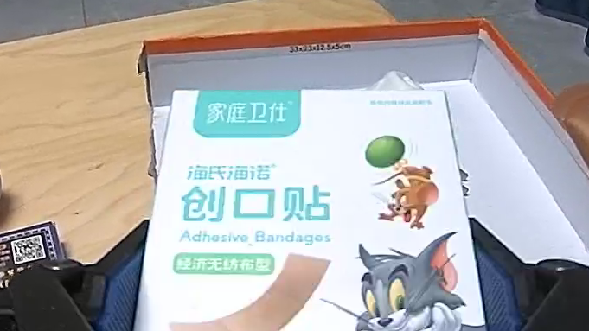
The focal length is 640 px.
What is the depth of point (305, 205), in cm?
13.3
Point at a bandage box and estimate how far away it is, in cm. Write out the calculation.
Location: (313, 239)
Endpoints: (149, 247), (475, 258)
Span in the image = √((475 − 149)² + (258 − 247)²) = 326 px
Physical span ≈ 6.6 cm
Depth = focal length × physical span / span in the image = 640 × 6.6 / 326 = 13.0 cm
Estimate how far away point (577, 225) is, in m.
0.332
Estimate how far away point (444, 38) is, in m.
0.425
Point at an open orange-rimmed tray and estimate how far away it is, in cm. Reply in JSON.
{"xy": [521, 118], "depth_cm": 38.9}
